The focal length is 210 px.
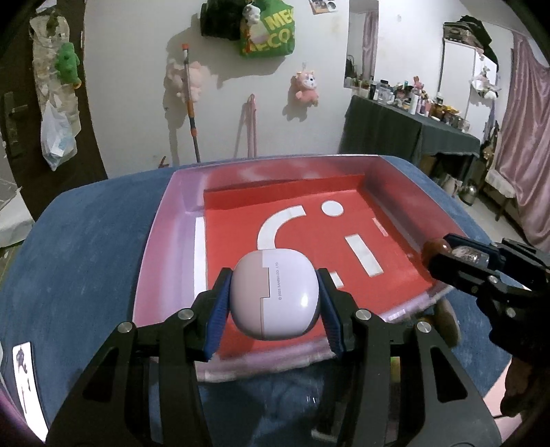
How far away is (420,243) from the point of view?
0.242 m

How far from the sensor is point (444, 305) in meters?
0.146

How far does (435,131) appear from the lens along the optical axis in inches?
36.26

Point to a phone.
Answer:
(28, 382)

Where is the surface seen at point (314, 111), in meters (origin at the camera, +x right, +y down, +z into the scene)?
(0.299, -0.777, 1.369)

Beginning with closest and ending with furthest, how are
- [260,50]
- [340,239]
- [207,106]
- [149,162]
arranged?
[340,239]
[260,50]
[207,106]
[149,162]

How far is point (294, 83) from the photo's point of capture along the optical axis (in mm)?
1195

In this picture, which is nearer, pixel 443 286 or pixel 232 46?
pixel 443 286

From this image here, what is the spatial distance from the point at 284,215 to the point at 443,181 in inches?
86.51

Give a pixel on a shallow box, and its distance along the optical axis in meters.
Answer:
(165,248), 0.195 meters

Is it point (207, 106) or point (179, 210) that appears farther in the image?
point (207, 106)

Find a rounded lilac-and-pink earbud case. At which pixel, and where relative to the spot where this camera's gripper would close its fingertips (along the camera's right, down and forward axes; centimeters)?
(273,296), offset (0.1, 0.0, -3.8)

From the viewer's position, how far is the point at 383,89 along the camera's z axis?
1.179m

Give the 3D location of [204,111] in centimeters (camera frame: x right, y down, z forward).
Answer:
(-42.3, -66.9, 114.6)

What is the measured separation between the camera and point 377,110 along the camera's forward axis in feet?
3.804

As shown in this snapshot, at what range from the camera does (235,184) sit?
286 millimetres

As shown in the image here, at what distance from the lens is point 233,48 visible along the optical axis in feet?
3.072

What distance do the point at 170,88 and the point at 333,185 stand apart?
120.5 centimetres

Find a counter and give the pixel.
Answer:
(86, 241)

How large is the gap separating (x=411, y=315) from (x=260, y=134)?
1414mm

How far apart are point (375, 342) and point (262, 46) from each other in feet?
4.209
